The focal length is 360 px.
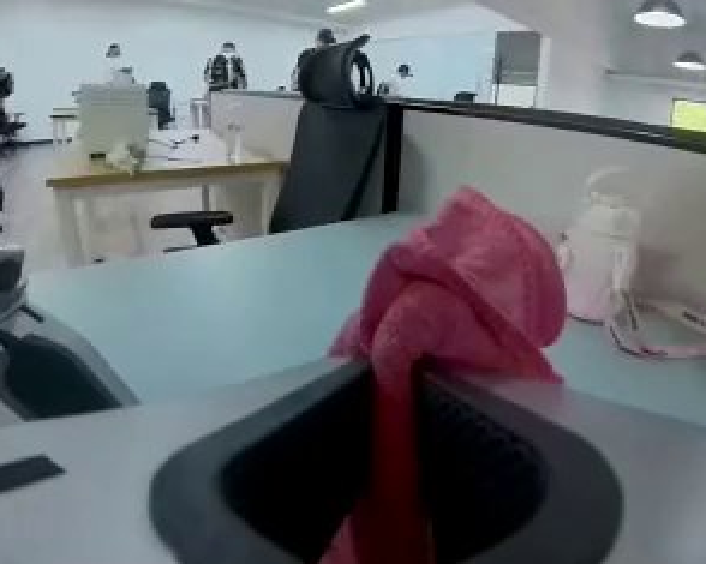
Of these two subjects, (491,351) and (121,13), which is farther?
(121,13)

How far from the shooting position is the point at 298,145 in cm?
99.6

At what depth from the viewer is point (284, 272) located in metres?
0.530

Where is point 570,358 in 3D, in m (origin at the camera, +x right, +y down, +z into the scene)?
(0.235, 0.096, 0.367)

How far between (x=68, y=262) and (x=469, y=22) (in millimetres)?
5626

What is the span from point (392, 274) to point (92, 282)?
513mm

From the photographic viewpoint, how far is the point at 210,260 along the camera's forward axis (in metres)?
0.546

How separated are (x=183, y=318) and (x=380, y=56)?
5551 millimetres

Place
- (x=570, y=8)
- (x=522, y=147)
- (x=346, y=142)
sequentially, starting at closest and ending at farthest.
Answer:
(x=522, y=147) < (x=346, y=142) < (x=570, y=8)

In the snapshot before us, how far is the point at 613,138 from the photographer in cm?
42.2

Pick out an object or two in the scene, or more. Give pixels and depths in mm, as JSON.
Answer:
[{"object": "cloth", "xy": [438, 301], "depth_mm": 107}]

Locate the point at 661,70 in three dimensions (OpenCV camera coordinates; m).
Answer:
(4.716, -2.959, 3.647)

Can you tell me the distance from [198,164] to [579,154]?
1.155m

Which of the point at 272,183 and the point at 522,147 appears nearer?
the point at 522,147

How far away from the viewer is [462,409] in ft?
0.286

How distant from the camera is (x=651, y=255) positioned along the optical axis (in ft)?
1.417

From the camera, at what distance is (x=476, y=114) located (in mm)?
609

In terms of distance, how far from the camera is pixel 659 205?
15.77 inches
